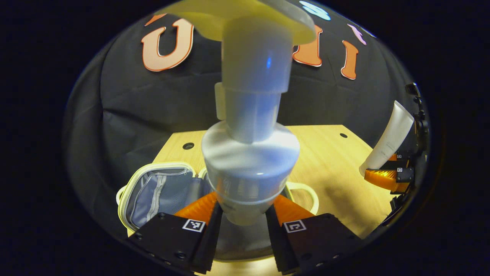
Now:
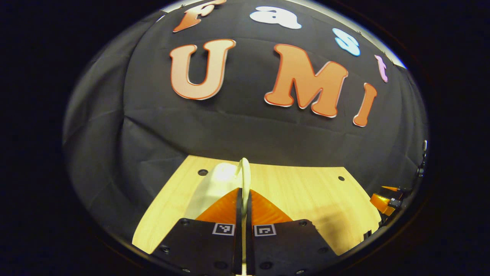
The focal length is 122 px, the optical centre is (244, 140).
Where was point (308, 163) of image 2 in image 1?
[303, 121]
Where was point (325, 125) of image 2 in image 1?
[311, 74]
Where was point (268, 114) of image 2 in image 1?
hidden
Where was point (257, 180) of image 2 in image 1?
hidden
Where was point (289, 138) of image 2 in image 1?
hidden
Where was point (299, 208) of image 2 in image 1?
[308, 168]
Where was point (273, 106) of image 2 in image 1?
hidden
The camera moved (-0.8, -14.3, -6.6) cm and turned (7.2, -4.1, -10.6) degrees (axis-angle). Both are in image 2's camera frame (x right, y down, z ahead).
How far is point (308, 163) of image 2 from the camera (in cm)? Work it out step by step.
In image 1: (303, 121)
Lens distortion: too large to triangulate
Estimated depth ≈ 67.6 cm
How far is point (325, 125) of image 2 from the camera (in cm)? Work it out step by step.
In image 1: (311, 74)
Lens distortion: too large to triangulate
Estimated depth ≈ 50.6 cm
